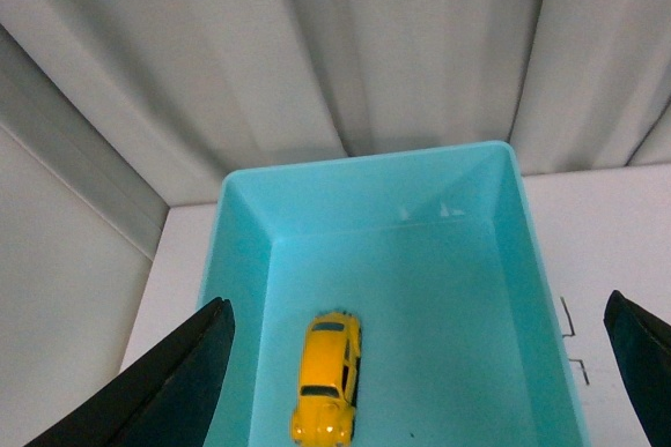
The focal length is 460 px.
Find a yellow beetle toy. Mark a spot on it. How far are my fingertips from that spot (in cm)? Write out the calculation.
Where the fingertips would meet: pixel (410, 301), depth ≈ 10.2 cm
Yellow beetle toy: pixel (326, 381), depth ≈ 33.4 cm
Ahead = object depth − fingertip depth = 33.4 − 10.2 = 23.2 cm
Right of the fingertips ≈ -4.0 cm
Down from the fingertips ≈ 10.7 cm
Distance = √(ahead² + right² + down²) = √(23.2² + (-4.0)² + 10.7²) = 25.9 cm
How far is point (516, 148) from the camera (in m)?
0.430
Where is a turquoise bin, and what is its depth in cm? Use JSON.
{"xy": [520, 221], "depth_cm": 34.4}
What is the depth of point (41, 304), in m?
0.351
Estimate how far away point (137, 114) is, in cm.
35.9
